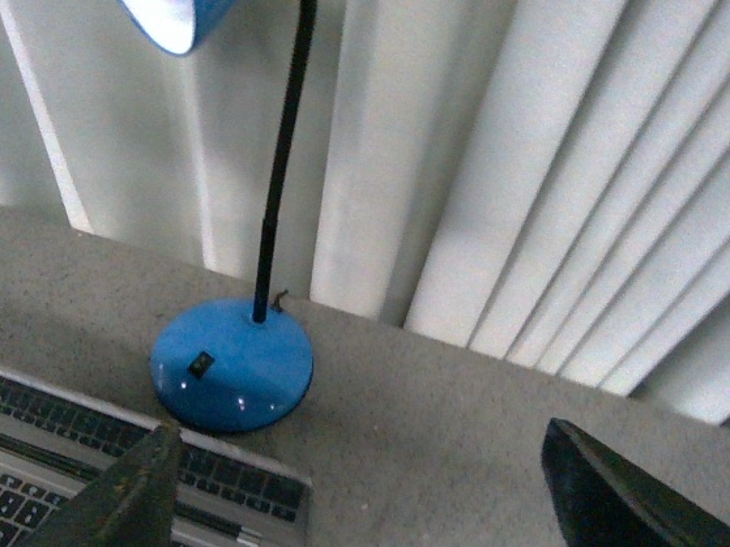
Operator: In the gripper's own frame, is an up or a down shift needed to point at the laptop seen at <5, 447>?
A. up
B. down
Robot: B
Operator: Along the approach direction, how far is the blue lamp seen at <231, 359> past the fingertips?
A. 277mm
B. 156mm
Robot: A
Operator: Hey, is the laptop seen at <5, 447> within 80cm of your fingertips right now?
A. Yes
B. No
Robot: A
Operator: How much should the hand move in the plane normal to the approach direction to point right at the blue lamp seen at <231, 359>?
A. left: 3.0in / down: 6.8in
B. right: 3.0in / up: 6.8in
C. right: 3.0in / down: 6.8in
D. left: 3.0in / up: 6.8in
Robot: A
